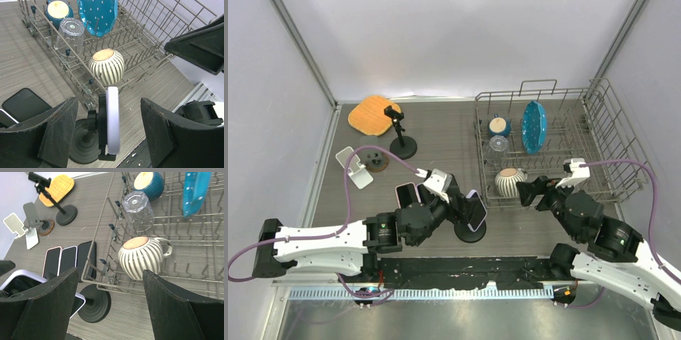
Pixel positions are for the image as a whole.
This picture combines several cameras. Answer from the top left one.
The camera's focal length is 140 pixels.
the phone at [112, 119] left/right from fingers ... right 0.4 cm
